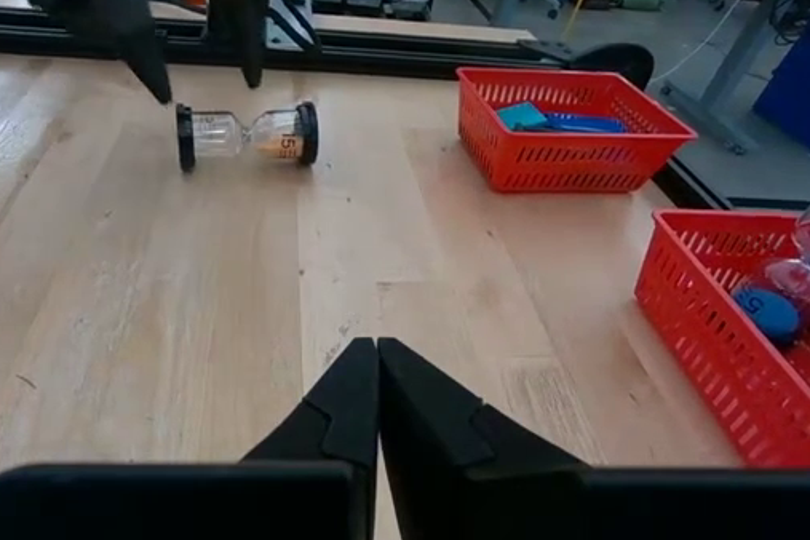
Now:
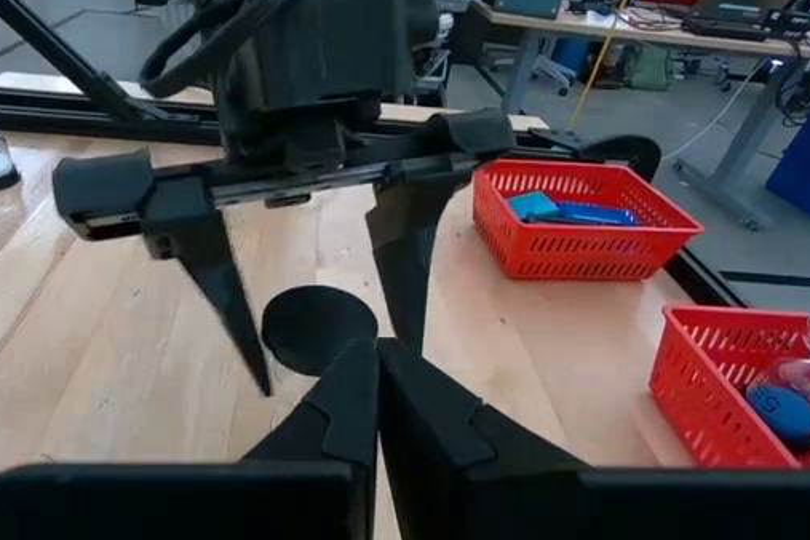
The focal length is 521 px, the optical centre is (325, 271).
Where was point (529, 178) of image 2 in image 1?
[517, 88]
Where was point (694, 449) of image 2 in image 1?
[680, 353]
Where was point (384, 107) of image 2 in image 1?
[363, 21]
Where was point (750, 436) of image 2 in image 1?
[739, 339]
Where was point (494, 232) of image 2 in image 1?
[480, 143]
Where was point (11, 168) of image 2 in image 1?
out of view
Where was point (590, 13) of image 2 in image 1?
out of view
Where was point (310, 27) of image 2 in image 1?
moved
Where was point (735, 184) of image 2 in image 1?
[723, 107]
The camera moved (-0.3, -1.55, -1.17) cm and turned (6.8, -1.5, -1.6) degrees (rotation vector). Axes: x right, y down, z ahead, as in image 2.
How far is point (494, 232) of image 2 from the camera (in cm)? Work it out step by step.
Match in image 1: (480, 143)
Lens distortion: small
Without the rotation = (480, 143) rotated by (-6.8, 1.5, 1.6) degrees = (494, 211)
Shift in y = 211 − 232 = -21 px
Pixels from centre = 211 − 271 = -60 px
Depth = (focal length × move down − pixels from centre × move ahead) / shift = (521 × (-1.55) − (-60) × (-1.17)) / (-21) = (-807.55 − 70.2) / (-21) = -877.75 / (-21) = 41.8 cm
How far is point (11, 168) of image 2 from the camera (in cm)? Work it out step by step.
Match in image 1: out of view, so can't triangulate
Depth ≈ 46.2 cm
